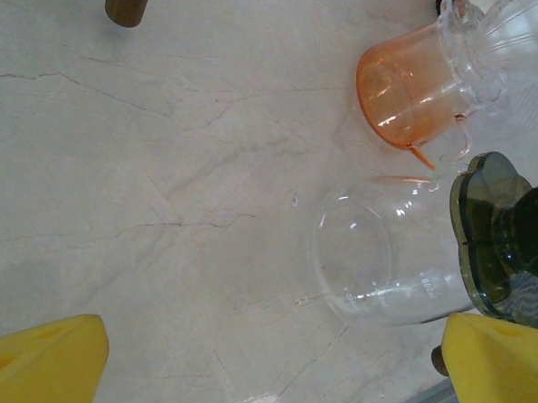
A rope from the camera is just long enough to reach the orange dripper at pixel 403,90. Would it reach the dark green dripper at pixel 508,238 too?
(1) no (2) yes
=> 2
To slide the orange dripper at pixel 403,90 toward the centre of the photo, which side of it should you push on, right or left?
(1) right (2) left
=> 1
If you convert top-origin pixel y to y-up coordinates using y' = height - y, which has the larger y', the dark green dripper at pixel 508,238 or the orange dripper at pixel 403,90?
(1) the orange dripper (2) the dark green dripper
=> 1
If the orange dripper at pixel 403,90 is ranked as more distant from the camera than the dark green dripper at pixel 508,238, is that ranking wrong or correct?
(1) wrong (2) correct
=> 2
